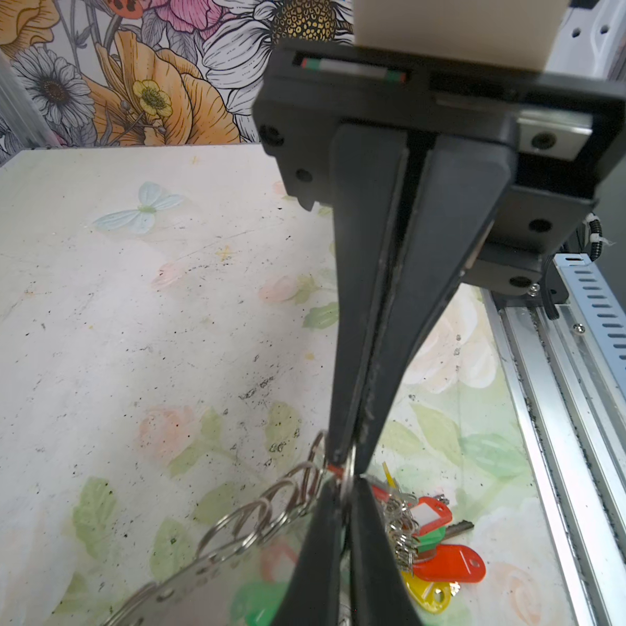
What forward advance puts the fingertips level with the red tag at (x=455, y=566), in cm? 6 cm
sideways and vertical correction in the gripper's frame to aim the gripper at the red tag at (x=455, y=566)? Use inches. Right: 3 in, down: 6 in
